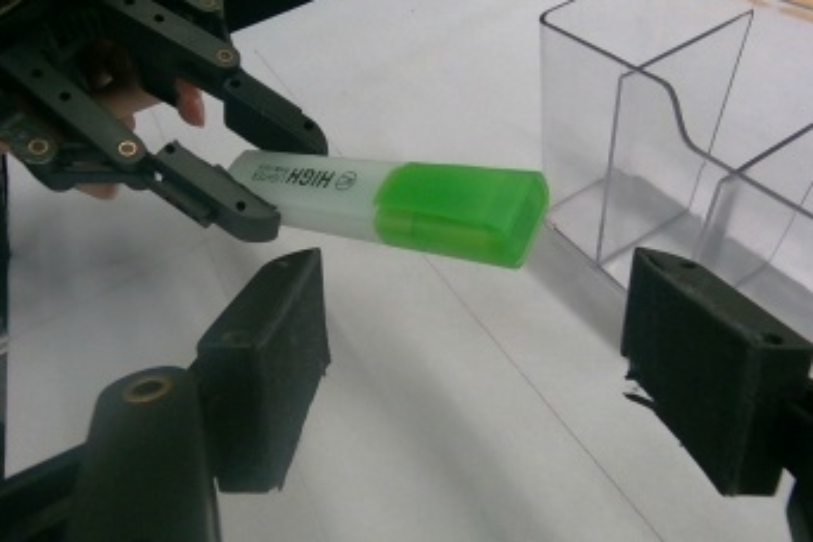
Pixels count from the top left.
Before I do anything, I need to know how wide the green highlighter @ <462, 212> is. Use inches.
About 0.9 in, judging by the image.
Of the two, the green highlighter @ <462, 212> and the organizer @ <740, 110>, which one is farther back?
It's the organizer.
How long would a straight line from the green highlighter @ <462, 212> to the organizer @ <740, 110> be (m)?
~0.136 m
